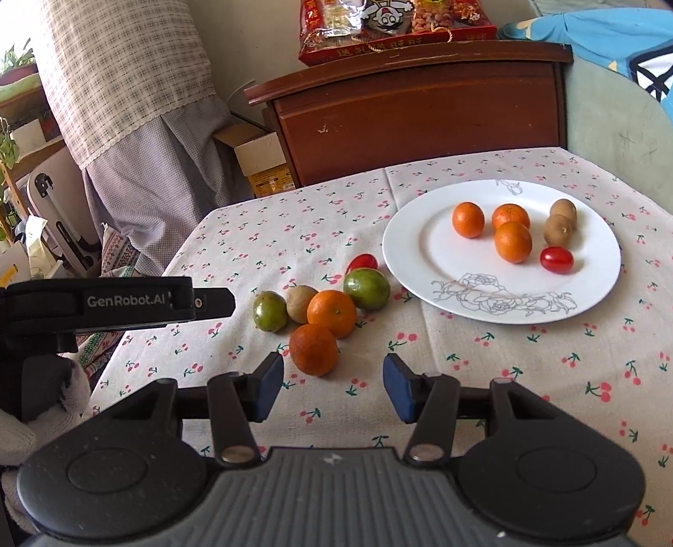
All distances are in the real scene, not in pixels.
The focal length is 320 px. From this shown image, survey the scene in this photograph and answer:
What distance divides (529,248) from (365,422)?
0.537 ft

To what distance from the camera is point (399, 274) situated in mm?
226

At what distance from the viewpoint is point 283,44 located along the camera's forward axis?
683 millimetres

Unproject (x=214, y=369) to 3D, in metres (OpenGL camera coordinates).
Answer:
(-0.090, -0.070, -0.216)

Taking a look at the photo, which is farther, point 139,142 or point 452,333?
point 139,142

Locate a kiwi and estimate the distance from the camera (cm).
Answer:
[300, 303], 22.1 cm

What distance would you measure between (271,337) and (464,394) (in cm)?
16.7

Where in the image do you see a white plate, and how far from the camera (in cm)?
(594, 291), 15.9 cm

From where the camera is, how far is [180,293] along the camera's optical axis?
12.5cm

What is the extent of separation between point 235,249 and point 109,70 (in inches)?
18.74

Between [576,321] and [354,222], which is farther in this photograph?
[354,222]

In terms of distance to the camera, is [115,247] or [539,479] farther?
[115,247]

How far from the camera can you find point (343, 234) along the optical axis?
0.32 metres

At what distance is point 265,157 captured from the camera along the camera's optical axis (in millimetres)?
601

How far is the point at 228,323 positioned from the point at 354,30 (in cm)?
57.1

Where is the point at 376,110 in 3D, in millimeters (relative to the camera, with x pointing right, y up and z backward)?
(56, 230, -410)

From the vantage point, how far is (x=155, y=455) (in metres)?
0.05

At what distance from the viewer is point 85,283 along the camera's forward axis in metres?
0.09

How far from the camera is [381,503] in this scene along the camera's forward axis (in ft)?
0.14

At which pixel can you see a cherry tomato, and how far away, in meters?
[556,259], 0.186 meters
